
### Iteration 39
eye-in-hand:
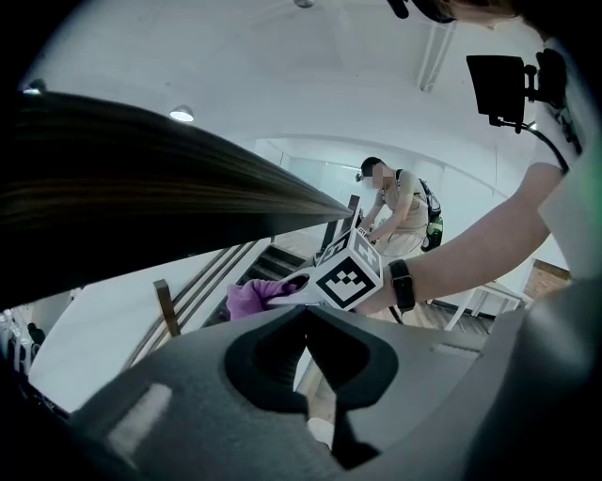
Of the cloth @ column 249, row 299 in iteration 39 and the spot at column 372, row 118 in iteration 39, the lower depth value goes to the cloth @ column 249, row 299 in iteration 39.

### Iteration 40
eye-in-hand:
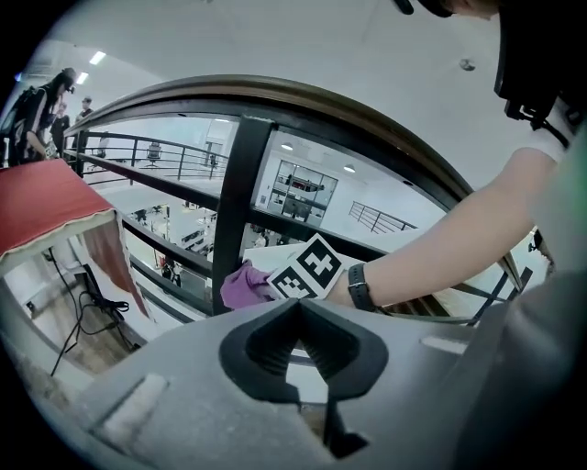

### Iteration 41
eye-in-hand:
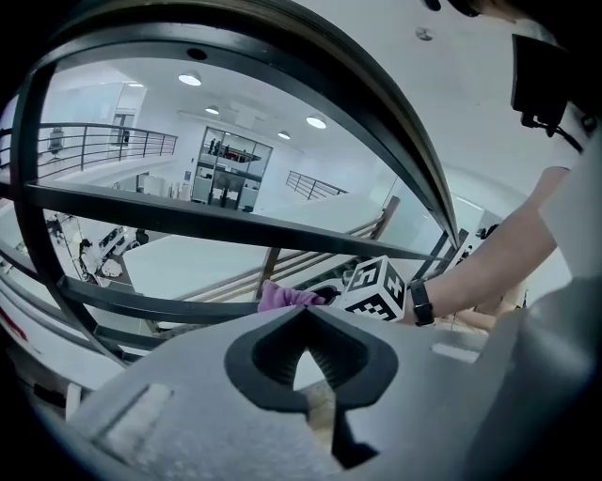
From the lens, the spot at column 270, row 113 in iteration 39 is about 7.5 ft away.
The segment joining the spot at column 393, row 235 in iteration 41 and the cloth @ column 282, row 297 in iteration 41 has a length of 15.5 ft.
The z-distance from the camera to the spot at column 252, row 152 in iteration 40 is 0.7 ft.
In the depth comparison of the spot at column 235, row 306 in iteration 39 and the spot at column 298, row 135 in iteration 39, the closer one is the spot at column 235, row 306 in iteration 39.
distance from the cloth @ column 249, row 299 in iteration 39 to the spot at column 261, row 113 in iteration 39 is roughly 11.5 ft
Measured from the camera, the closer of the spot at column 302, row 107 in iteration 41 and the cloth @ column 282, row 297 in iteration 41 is the cloth @ column 282, row 297 in iteration 41.
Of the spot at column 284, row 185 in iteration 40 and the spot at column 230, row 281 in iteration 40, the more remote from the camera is the spot at column 284, row 185 in iteration 40.
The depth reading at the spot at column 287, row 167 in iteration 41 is 23.0 ft.
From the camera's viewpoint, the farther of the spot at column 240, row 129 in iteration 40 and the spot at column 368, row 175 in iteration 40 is the spot at column 368, row 175 in iteration 40.
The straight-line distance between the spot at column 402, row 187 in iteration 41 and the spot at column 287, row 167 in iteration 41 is 18.0 ft.
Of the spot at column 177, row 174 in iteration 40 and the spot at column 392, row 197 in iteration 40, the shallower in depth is the spot at column 177, row 174 in iteration 40.
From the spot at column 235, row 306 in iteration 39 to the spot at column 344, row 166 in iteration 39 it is 14.6 ft.
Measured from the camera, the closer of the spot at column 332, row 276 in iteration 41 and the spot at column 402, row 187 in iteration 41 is the spot at column 332, row 276 in iteration 41.
